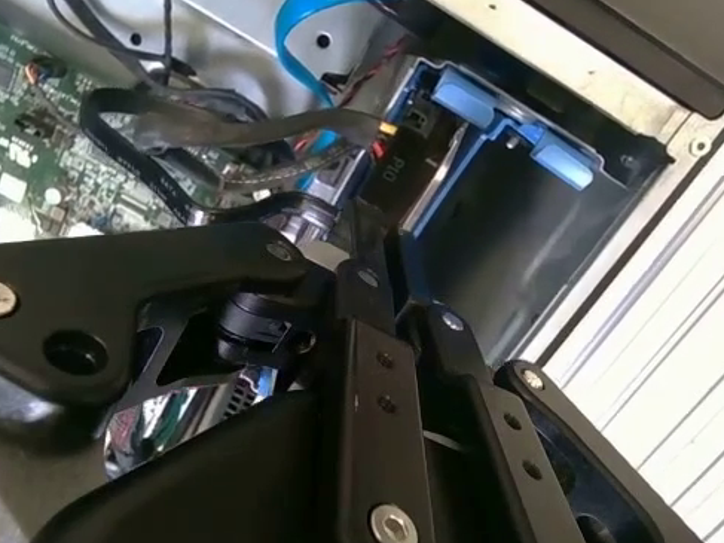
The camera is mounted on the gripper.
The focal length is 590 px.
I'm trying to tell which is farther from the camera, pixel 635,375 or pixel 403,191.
Pixel 635,375
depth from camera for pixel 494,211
~0.259 m
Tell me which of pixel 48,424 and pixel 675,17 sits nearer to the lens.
Pixel 48,424
